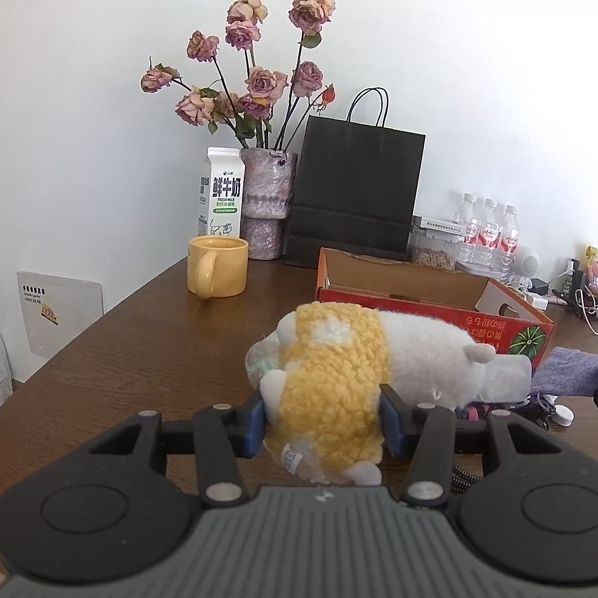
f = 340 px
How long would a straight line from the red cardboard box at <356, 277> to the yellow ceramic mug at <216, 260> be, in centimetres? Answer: roughly 25.0 cm
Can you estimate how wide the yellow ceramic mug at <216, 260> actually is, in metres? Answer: Approximately 0.092 m.
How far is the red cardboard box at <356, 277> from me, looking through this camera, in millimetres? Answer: It's 607 mm away.
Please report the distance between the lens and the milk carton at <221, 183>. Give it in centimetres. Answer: 61.8 cm, roughly.
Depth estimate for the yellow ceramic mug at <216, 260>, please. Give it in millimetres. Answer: It's about 475 mm away.
